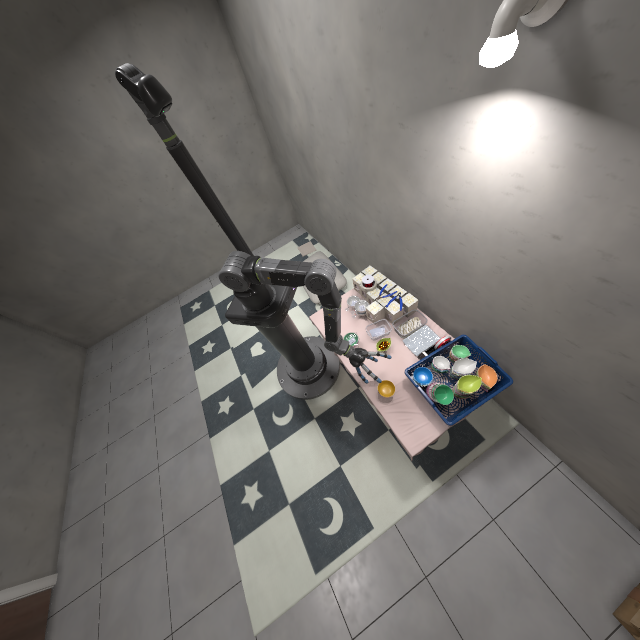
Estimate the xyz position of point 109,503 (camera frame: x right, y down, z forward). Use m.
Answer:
(-1.416, 1.235, 1.526)

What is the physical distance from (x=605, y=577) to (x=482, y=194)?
1.548m

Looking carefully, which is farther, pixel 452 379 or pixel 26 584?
pixel 26 584

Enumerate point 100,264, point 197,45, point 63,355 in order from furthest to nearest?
point 63,355
point 100,264
point 197,45

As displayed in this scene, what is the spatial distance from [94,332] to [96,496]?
161.2cm

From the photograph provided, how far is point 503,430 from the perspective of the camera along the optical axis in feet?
3.972

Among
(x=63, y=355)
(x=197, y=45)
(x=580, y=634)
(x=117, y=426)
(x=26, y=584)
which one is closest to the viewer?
(x=580, y=634)

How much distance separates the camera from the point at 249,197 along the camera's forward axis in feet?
7.576

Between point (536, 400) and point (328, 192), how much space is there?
1.682 m

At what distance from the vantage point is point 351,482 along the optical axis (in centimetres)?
125.2

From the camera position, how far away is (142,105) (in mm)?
601

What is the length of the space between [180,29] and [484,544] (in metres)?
3.341

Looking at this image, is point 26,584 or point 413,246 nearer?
point 413,246

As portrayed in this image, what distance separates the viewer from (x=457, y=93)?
625 mm

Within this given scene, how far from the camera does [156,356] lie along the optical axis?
215.9 centimetres

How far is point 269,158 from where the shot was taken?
217.4cm

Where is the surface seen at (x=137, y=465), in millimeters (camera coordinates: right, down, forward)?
(-1305, 1040, 1621)

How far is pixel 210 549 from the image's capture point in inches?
49.39

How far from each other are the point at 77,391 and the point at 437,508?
303.8 centimetres

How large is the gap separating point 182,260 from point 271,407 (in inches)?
72.21

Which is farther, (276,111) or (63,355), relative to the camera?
(63,355)

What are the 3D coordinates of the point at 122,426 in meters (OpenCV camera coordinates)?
(-1.594, 0.859, 1.830)

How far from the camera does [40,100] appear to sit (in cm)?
137.7
